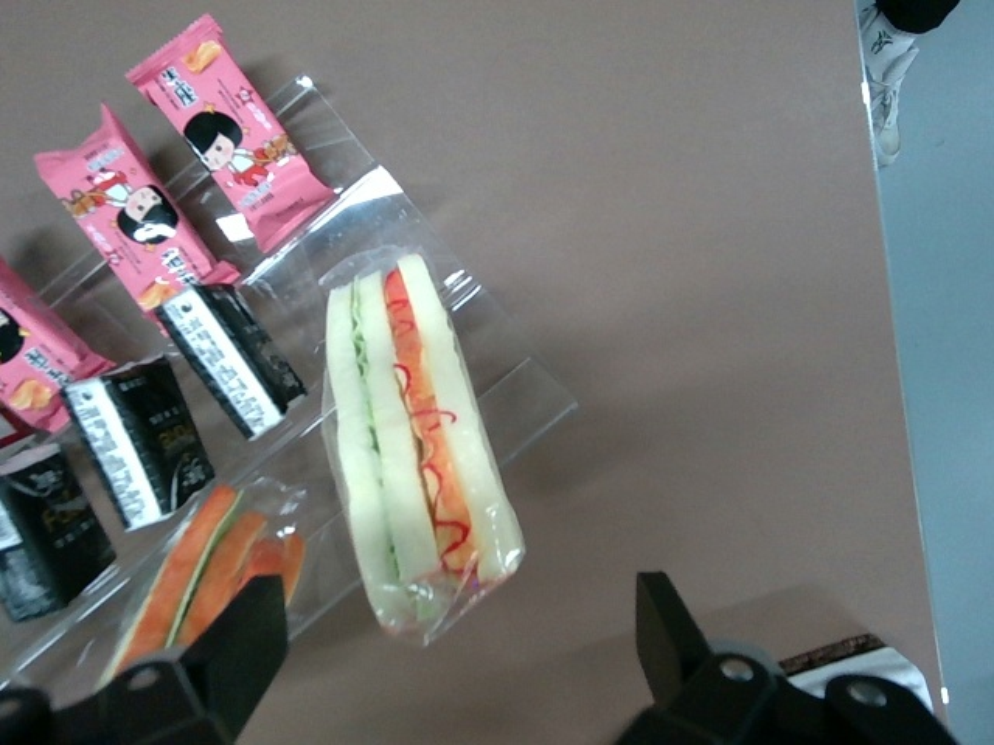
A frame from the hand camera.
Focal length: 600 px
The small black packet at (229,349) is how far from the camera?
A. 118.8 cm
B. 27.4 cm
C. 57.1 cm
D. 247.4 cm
B
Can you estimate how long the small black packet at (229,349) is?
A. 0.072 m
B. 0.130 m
A
